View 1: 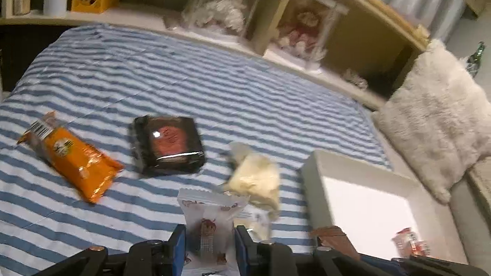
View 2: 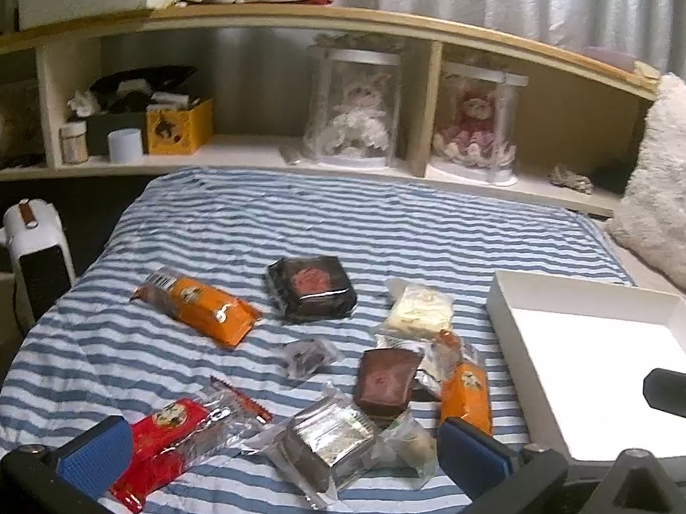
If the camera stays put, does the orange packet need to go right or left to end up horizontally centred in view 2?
right
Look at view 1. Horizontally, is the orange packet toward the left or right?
left
